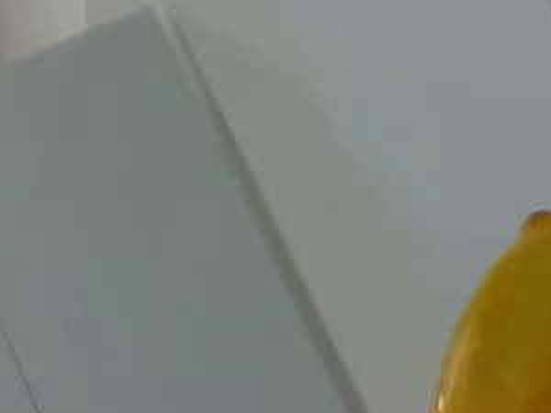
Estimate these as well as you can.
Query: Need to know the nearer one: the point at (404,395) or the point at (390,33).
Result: point at (390,33)
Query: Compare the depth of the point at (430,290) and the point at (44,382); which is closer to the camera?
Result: point at (430,290)
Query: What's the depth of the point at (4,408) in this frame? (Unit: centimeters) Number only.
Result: 132.7
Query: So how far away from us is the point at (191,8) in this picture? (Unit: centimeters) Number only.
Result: 131.2
